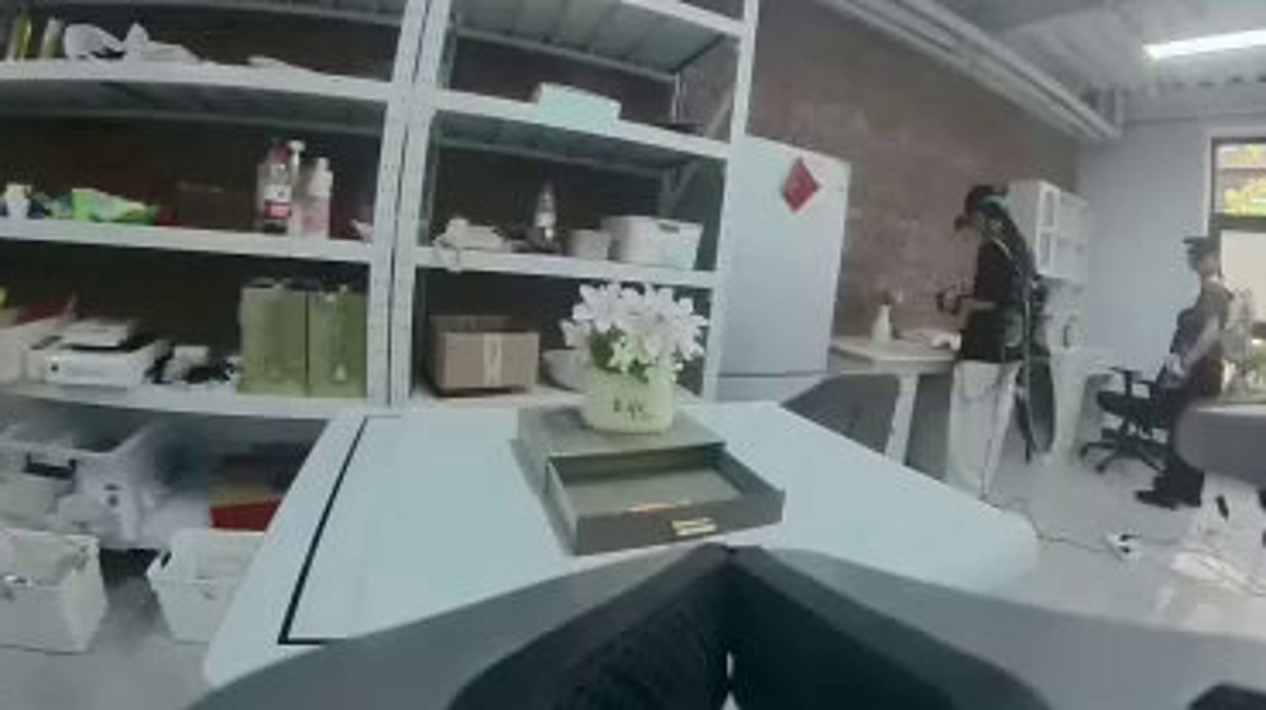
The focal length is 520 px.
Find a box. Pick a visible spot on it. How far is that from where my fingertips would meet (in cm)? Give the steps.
Where the fingertips would meet: pixel (745, 538), depth ≈ 11.0 cm
Box: pixel (478, 355), depth ≈ 135.7 cm
Ahead = object depth − fingertip depth = 135.7 − 11.0 = 124.7 cm
Right of the fingertips ≈ -64.6 cm
Down from the fingertips ≈ 9.7 cm
Total distance = √(ahead² + right² + down²) = √(124.7² + (-64.6)² + 9.7²) = 140.8 cm
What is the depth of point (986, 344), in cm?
221.7
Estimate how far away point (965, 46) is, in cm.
267.8
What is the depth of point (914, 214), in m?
2.990
